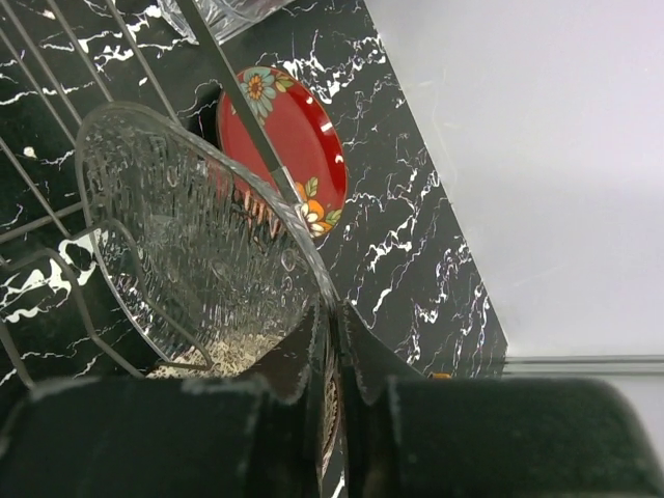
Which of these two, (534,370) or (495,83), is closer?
(495,83)

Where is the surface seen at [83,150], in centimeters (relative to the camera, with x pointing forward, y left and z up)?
(17.7, 11.1, 4.5)

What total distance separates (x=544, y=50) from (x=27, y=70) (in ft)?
1.796

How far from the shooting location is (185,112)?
305 millimetres

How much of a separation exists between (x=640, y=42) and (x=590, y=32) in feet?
0.177

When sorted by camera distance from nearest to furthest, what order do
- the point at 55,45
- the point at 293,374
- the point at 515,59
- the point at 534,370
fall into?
the point at 293,374
the point at 55,45
the point at 515,59
the point at 534,370

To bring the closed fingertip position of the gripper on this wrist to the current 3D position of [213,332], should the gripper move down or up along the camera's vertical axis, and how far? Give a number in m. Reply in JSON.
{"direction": "down", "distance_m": 0.020}

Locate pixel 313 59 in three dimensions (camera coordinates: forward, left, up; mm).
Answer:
(448, 25, 215)

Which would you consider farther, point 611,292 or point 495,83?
point 611,292

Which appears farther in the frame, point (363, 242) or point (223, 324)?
point (363, 242)

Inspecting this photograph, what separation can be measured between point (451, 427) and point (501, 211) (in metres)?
0.681

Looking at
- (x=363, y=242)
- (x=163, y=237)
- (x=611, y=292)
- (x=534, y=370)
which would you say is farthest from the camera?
(x=534, y=370)

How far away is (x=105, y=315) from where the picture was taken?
0.238m

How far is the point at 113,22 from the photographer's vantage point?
0.894 feet

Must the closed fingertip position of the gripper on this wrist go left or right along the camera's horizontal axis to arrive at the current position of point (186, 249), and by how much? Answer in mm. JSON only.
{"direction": "left", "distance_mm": 66}

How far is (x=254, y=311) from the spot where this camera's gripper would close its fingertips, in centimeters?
4.5

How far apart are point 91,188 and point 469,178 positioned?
22.67 inches

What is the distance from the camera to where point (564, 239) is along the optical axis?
2.095 ft

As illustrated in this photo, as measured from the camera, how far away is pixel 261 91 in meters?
0.358

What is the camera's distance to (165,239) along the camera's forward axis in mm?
186

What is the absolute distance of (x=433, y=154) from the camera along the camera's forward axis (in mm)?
656

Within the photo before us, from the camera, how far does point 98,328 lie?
0.233 m

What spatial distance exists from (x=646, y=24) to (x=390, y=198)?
0.347 m

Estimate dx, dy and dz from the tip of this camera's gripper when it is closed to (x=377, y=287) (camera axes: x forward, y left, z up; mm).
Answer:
(318, -49, -20)

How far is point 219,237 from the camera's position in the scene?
169 mm

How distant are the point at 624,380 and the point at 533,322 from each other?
0.162 m

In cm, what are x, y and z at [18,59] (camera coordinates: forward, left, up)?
(22.5, 17.8, 10.8)
